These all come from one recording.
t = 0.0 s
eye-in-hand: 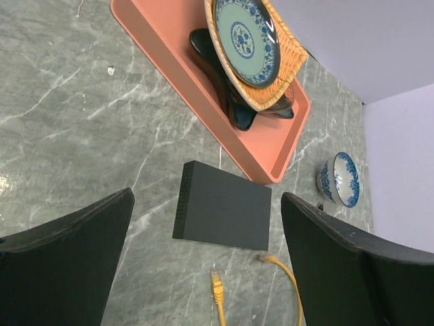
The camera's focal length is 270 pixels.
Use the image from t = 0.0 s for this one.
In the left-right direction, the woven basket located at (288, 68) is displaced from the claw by 12.3 cm to the right.
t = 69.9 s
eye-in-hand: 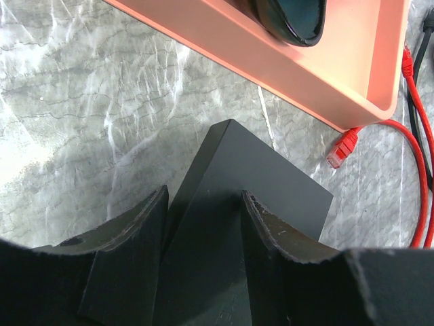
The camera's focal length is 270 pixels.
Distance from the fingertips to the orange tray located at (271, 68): 9.4 cm.
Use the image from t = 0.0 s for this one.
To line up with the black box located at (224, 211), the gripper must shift right.
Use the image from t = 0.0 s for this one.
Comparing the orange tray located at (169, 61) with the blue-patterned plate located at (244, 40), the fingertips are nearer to the orange tray.
